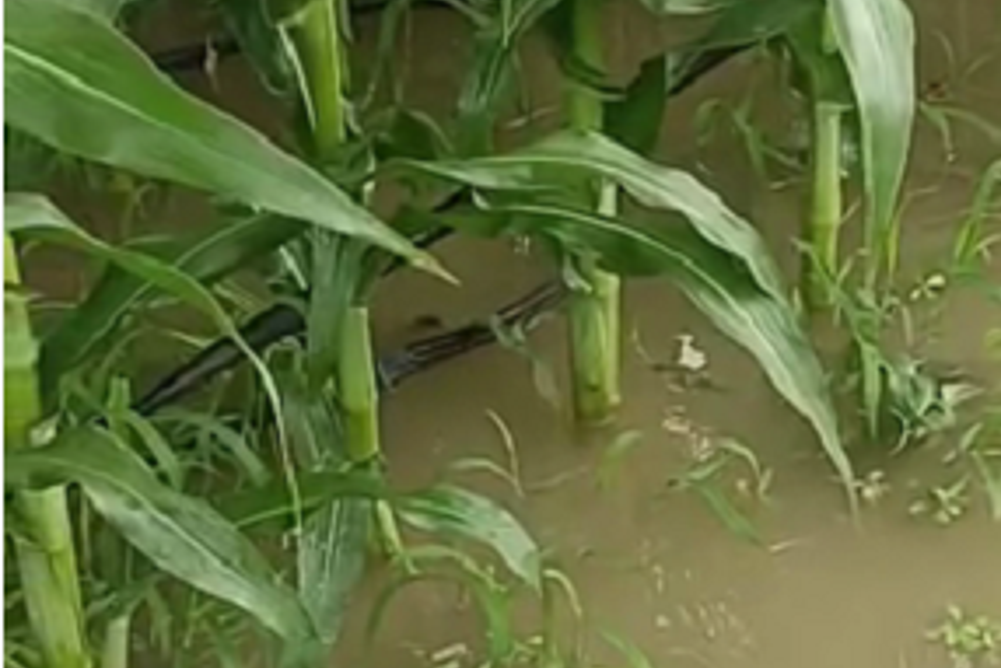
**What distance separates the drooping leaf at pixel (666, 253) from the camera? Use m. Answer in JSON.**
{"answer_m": 3.11}

